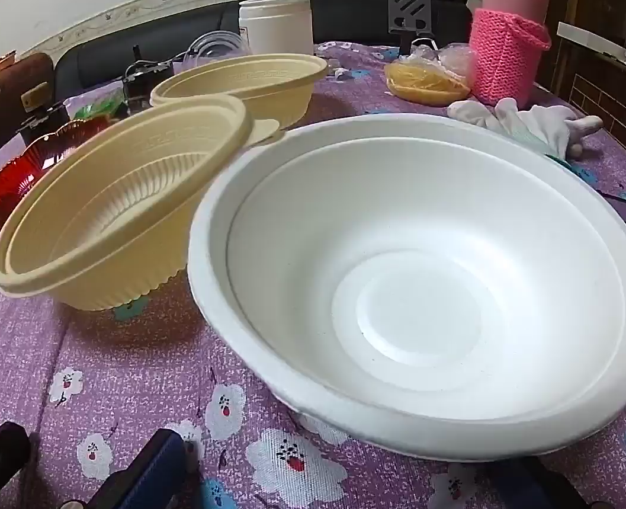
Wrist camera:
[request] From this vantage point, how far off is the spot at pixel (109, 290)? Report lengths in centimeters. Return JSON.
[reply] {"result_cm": 12.0}
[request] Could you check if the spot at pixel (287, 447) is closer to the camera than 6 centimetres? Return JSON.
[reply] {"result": false}
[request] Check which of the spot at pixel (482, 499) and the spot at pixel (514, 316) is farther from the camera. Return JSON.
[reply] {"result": "spot at pixel (514, 316)"}
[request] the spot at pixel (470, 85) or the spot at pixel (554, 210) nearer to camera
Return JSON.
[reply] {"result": "spot at pixel (554, 210)"}
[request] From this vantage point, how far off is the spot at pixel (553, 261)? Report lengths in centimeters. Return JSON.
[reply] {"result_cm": 12.5}
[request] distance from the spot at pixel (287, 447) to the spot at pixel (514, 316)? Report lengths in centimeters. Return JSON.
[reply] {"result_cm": 10.3}
